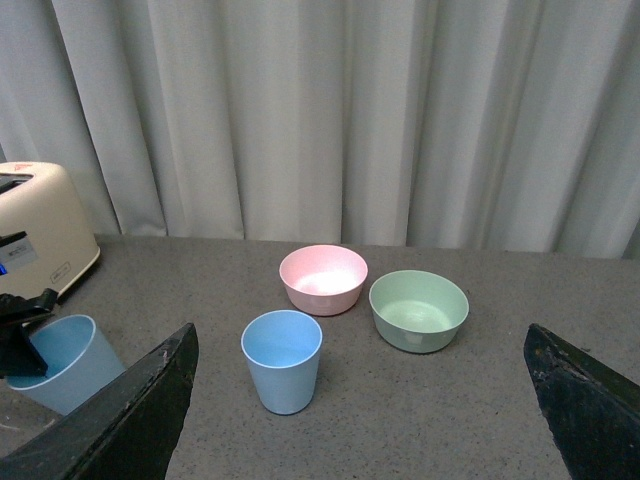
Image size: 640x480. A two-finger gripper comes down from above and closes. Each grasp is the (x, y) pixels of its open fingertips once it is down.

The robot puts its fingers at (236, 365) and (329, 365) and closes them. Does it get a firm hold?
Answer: Yes

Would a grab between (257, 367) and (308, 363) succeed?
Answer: No

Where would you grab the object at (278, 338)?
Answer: [[237, 361], [328, 353]]

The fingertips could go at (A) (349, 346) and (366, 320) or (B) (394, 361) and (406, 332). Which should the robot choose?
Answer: B

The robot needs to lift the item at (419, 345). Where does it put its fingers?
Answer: [[434, 364], [440, 325]]

